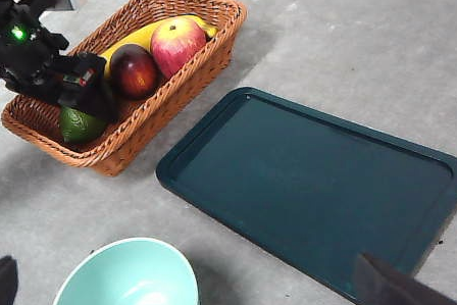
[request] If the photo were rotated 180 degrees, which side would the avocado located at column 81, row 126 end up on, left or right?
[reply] right
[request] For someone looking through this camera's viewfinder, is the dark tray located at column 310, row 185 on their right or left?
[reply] right
